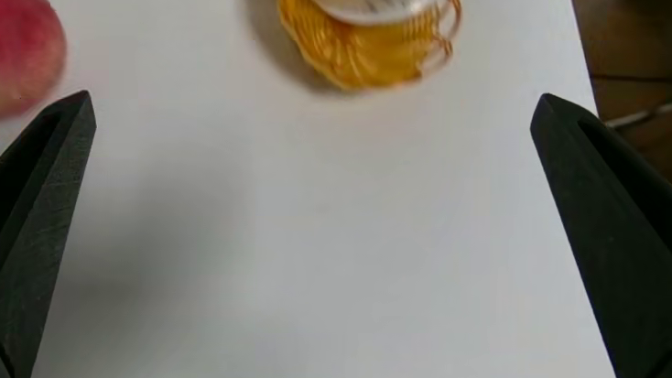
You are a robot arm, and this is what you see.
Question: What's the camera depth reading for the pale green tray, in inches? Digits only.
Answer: pale green tray not found

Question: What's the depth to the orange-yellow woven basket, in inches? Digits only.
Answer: 13.9

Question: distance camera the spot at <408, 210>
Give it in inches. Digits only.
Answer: 14.8

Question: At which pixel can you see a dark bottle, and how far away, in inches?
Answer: not in the image

